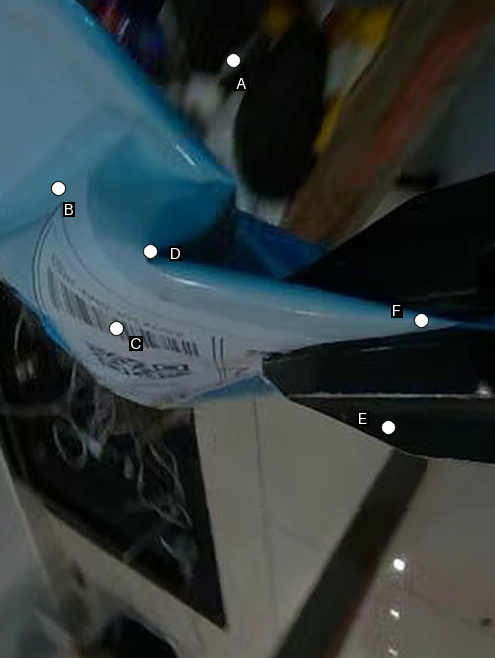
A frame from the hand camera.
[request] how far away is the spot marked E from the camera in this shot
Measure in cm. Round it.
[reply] 8
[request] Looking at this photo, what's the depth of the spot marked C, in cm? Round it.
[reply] 12
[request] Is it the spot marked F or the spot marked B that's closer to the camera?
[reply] spot marked F
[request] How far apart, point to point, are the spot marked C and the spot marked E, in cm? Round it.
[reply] 6
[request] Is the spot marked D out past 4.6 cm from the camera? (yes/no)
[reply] Yes.
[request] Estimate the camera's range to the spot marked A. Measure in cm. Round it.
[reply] 46
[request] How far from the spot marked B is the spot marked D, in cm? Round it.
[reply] 2
